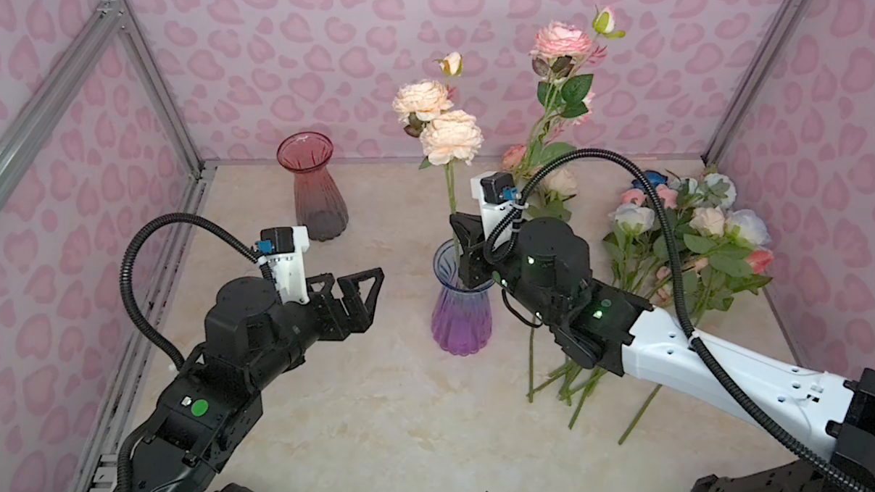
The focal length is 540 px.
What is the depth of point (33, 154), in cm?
73.4
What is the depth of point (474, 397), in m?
0.896
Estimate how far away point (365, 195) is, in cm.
118.4
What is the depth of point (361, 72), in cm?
109.1
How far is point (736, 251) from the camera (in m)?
0.987
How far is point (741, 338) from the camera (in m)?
0.972
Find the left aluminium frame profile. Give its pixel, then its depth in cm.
(100, 24), 89.3 cm
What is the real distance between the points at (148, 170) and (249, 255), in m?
0.623
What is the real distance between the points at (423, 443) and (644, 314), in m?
0.448
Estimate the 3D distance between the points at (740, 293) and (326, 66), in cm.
87.6
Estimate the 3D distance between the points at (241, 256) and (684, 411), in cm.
73.2
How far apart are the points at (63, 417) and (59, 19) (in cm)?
61.7
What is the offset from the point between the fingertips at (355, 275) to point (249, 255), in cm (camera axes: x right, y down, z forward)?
-10.4, -3.7, -11.1
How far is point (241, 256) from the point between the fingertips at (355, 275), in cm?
16.5
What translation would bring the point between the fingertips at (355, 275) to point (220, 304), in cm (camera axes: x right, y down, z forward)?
-10.3, 0.2, -20.0
